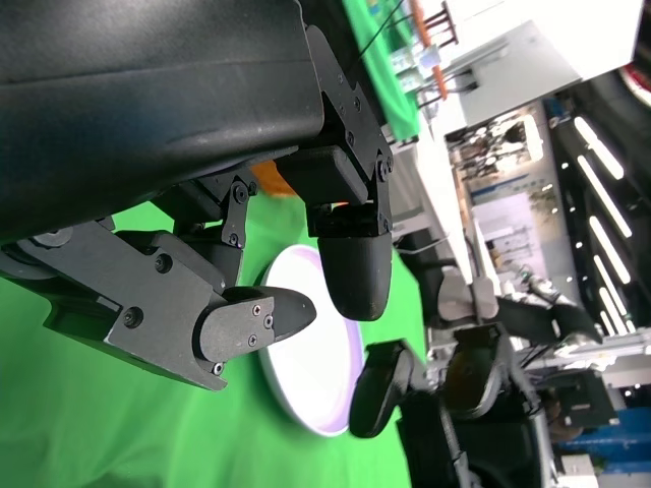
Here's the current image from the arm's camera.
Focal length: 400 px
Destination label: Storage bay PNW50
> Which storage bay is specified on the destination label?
Storage bay PNW50.
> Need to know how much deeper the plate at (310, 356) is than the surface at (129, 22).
1.2 feet
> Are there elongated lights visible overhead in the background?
Yes, there are.
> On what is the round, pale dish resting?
The round, pale dish is resting on a bright green surface.
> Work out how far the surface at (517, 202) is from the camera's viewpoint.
19.4 feet
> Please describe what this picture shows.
The picture shows black robotic grippers above a green-covered surface holding a pale round dish, with a brightly lit indoor workspace in the background.
